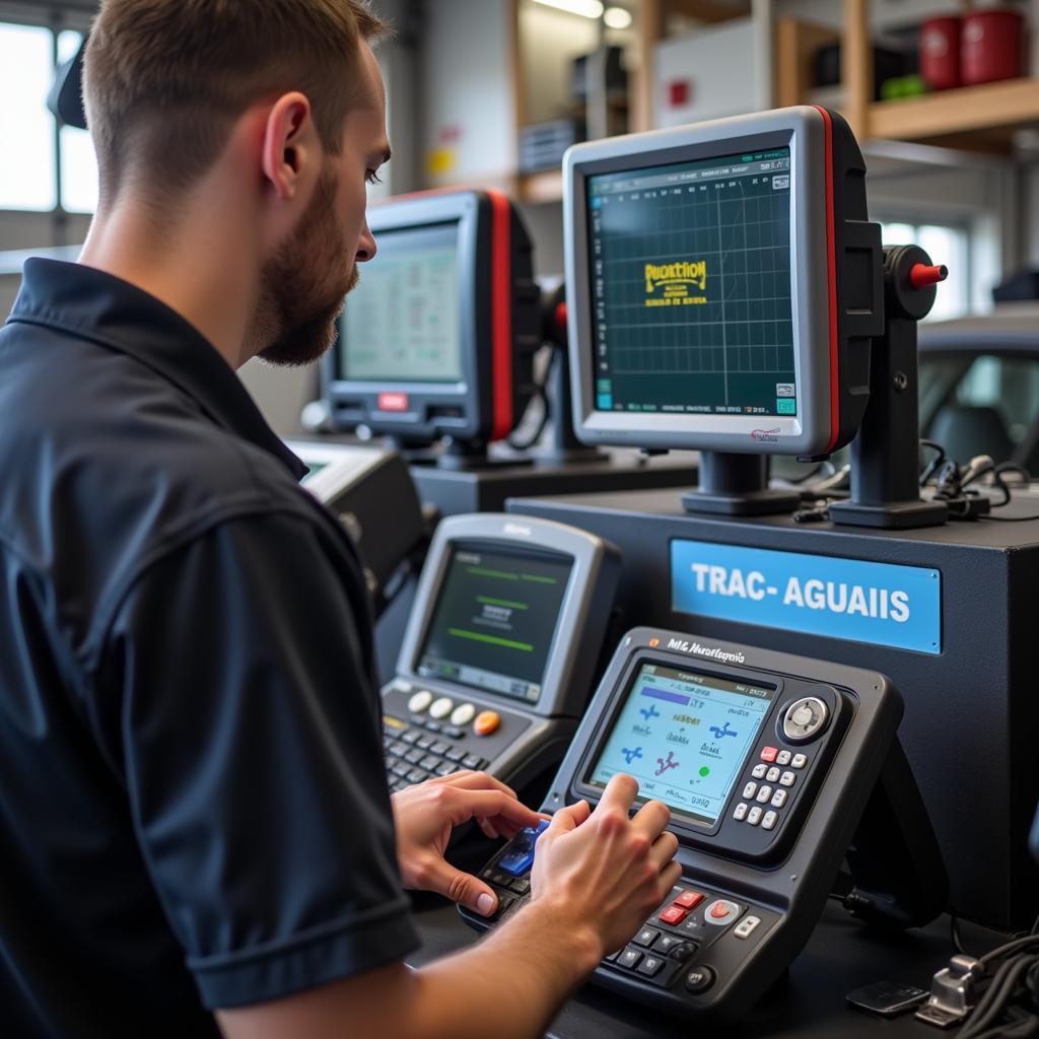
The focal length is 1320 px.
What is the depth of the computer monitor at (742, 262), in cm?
122.3
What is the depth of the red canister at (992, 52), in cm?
385.7
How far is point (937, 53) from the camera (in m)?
3.97
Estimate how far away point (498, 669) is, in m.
1.39
